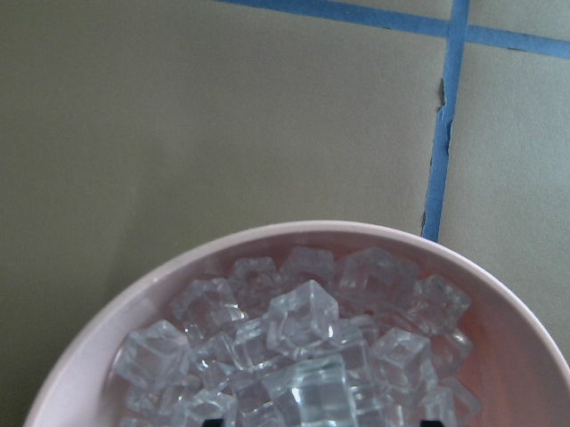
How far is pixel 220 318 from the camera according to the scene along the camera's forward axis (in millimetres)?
182

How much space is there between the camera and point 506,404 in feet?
0.595

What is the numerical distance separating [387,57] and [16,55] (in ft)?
0.666

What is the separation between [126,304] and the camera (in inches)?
5.20

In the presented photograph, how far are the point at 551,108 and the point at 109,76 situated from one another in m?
0.255

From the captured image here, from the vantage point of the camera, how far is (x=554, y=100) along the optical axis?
24.4cm

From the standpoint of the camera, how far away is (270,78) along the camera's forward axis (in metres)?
0.231

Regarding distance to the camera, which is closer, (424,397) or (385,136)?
(424,397)

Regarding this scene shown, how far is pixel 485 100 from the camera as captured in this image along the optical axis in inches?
9.48

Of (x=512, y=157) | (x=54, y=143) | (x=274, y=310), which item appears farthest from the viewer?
(x=512, y=157)

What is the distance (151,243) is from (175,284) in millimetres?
64

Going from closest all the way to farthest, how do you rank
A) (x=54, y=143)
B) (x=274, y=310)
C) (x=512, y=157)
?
(x=274, y=310) → (x=54, y=143) → (x=512, y=157)

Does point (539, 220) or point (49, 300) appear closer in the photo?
point (49, 300)

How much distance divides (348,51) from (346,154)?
0.058 meters

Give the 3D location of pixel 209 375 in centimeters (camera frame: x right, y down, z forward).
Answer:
(-3.3, 7.1, 17.9)

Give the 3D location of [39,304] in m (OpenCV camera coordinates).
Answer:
(-0.134, 0.051, 0.224)

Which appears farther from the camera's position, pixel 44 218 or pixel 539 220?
pixel 539 220

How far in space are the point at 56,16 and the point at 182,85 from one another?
75 mm

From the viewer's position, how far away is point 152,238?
0.228 meters

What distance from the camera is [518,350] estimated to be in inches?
6.24

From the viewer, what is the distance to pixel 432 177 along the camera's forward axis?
0.786ft

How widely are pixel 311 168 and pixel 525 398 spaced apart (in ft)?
0.482

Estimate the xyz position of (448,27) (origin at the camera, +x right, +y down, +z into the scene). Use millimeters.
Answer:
(94, -107, 237)
